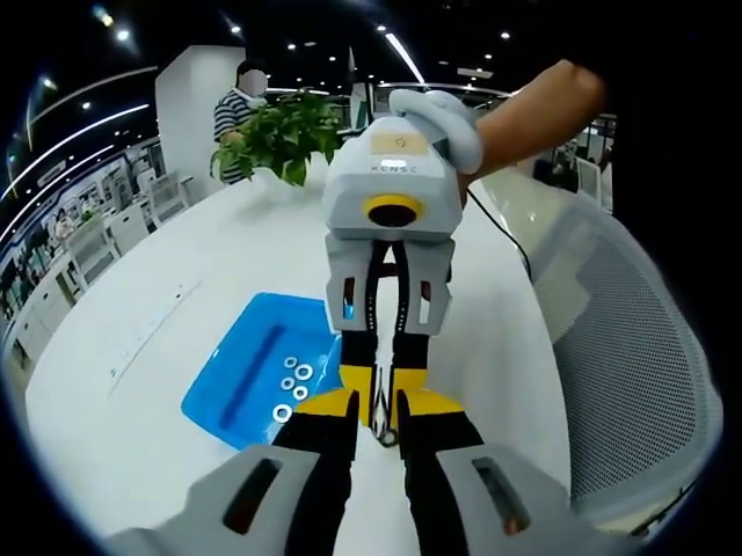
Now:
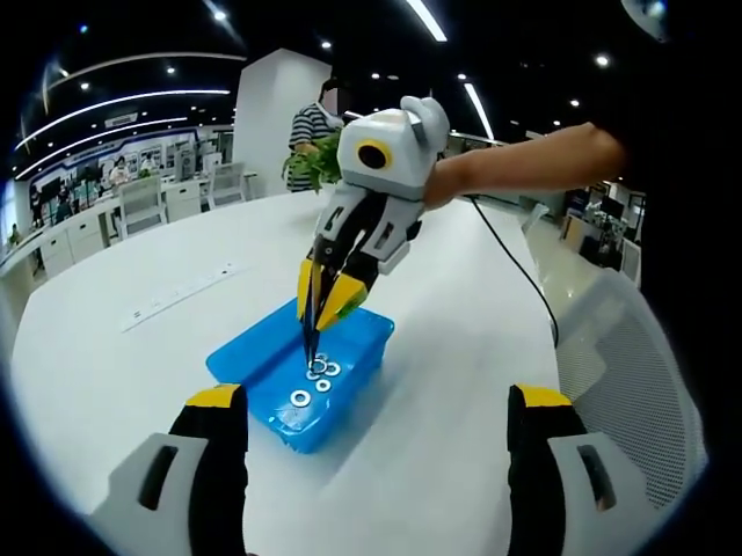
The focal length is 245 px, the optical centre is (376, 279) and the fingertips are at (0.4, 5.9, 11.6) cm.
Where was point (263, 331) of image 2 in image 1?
[225, 355]
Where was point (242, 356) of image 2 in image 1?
[213, 388]
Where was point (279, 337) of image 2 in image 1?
[246, 351]
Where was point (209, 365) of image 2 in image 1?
[184, 409]
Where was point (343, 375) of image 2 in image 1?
[318, 376]
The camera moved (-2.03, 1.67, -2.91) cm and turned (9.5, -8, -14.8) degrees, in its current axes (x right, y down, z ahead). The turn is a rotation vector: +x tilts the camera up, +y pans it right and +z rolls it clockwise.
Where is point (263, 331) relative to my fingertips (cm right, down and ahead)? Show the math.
Same point in image 1: (225, 355)
Lens distortion: noticeable, but triangulation still works here
Corrected for the turn = (225, 355) rotated by (-9.5, 8, 14.8) degrees = (244, 357)
Disparity in y = 357 - 331 = 26 px
Pixels from centre = 357 - 279 = 78 px
Depth = (focal length * move down - pixels from centre * move ahead) / disparity = (245 * 1.67 - 78 * (-2.91)) / 26 = (409.15 - (-226.98)) / 26 = 636.13 / 26 = 24.5 cm
Right of the camera ~ -12.4 cm
Down from the camera ~ 5.8 cm
Offset = (right, down, depth) - fingertips = (-12.4, 5.8, 24.5) - (0.4, 5.9, 11.6) = (-12.8, -0.1, 12.9) cm
If I closed now, would that point be between the fingertips? no
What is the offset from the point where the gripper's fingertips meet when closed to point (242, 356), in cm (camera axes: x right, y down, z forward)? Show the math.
Same point in image 1: (213, 388)
Lens distortion: too large to triangulate
Estimated depth ~ 21.6 cm
Right of the camera ~ -13.7 cm
Down from the camera ~ 7.9 cm
Offset = (right, down, depth) - fingertips = (-13.7, 7.9, 21.6) - (0.4, 5.9, 11.6) = (-14.1, 2.0, 10.0) cm
If I closed now, would that point be between the fingertips? no
